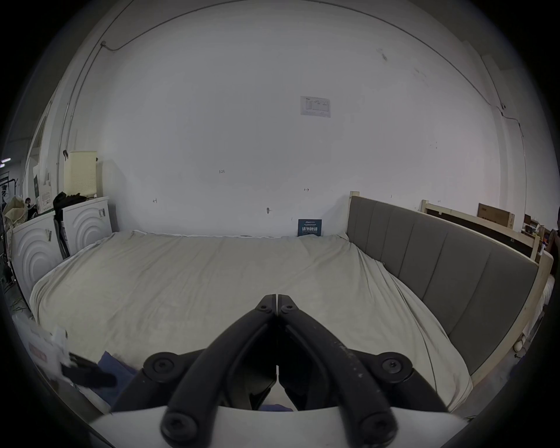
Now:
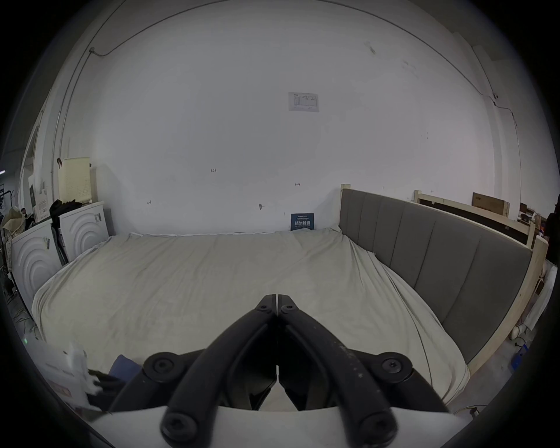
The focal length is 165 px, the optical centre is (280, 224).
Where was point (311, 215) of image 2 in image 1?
[319, 221]
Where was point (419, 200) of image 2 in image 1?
[426, 210]
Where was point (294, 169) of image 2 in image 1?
[303, 174]
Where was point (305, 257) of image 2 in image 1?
[313, 264]
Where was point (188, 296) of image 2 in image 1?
[193, 300]
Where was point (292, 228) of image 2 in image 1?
[299, 234]
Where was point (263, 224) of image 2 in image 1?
[270, 228]
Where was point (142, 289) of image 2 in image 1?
[145, 290]
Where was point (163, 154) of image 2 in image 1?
[171, 153]
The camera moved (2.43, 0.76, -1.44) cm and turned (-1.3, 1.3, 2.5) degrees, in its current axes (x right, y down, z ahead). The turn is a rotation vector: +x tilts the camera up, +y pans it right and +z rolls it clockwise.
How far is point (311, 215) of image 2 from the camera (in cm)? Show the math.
In image 1: (319, 221)
Lens distortion: small
Corrected for the turn = (319, 221) rotated by (1.3, -1.3, -2.5) degrees = (315, 216)
Shift in x = 315 − 311 = 4 px, too small to triangulate
Depth ≈ 125.0 cm
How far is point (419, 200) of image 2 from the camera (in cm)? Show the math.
In image 1: (426, 210)
Lens distortion: too large to triangulate
Depth ≈ 120.8 cm
